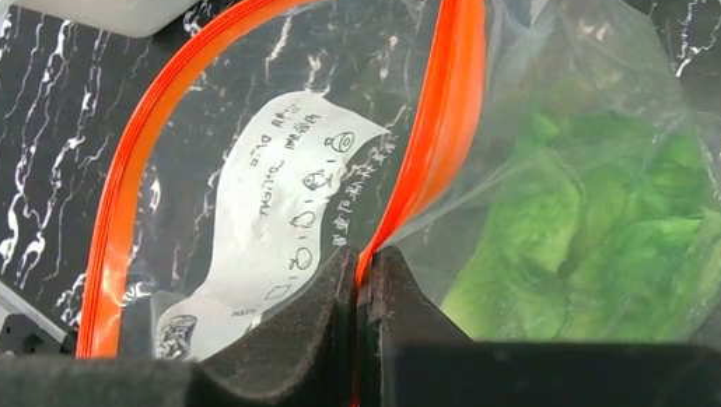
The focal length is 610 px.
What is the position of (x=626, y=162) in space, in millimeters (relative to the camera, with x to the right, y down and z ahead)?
(128, -20, 284)

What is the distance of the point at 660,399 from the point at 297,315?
0.075 metres

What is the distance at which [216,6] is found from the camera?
485 mm

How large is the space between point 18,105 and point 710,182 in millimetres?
597

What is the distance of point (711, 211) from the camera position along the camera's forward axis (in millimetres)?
299

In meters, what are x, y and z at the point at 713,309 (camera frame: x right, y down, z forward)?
(0.180, 0.054, 0.299)

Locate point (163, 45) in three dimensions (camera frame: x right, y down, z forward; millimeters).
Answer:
(-163, -132, 510)

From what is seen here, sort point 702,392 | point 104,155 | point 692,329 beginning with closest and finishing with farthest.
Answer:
point 702,392 < point 692,329 < point 104,155

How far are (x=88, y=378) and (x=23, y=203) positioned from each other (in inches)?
24.58

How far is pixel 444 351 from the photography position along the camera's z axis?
0.036 metres

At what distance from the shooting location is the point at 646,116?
301 millimetres

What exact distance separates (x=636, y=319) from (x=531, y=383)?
0.949 ft

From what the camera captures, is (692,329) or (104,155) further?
(104,155)

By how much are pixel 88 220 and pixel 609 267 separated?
1.421 feet

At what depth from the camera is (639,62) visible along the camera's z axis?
1.043 ft

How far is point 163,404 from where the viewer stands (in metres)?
0.039

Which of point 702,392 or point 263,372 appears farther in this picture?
point 263,372

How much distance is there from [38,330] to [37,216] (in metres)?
0.104

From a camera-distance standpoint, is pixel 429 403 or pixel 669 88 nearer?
pixel 429 403

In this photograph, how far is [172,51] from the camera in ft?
1.653

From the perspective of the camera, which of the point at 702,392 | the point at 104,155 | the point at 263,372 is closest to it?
the point at 702,392

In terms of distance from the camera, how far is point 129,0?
45.0 centimetres

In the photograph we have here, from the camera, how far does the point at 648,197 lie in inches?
11.33
